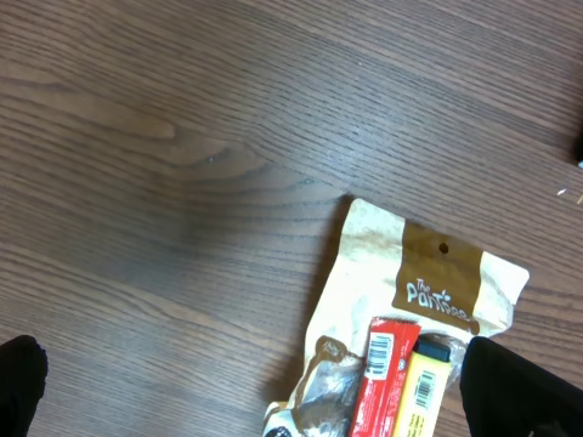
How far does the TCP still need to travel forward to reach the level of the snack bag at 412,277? 0.147m.
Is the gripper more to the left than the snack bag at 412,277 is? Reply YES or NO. YES.
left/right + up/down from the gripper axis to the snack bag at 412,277 Right: 0.111m, then down: 0.077m.
